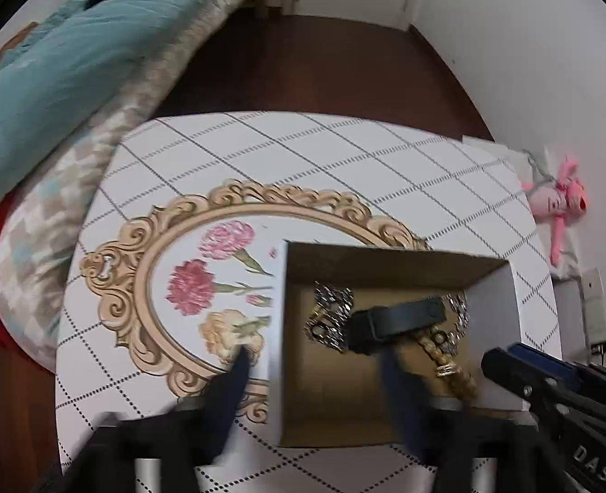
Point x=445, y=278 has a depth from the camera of 0.209 meters.
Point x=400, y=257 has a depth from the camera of 0.179 meters.
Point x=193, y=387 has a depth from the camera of 0.188 meters.
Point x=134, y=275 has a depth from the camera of 0.223 meters.
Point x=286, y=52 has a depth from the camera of 1.204 meters.
